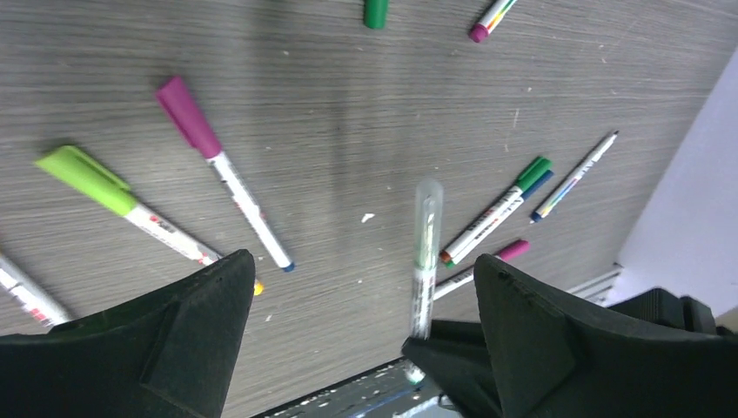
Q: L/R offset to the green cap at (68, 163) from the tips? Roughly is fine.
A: Left: 0.13 m.
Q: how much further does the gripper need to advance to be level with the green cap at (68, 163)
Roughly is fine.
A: Approx. 0.04 m.
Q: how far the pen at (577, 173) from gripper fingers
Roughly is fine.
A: Approx. 0.35 m.
